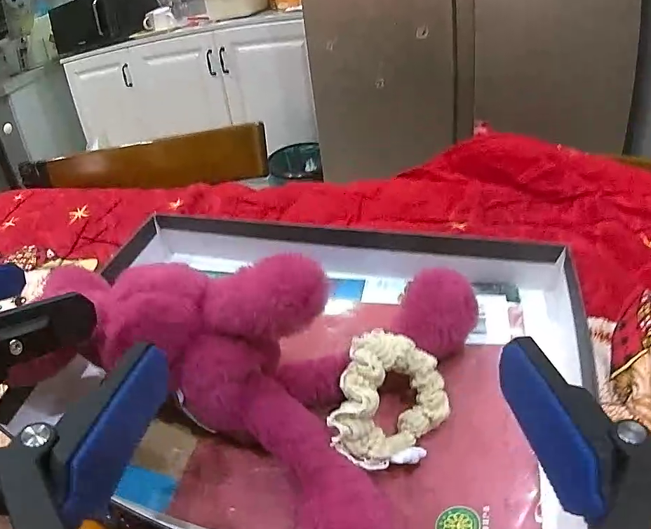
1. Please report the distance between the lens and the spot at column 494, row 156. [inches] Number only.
14.3
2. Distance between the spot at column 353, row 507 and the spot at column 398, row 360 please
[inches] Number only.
2.7
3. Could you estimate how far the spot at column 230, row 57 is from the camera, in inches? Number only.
58.5
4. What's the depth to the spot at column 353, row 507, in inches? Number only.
6.0
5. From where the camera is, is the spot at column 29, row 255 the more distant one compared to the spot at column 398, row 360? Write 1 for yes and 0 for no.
1
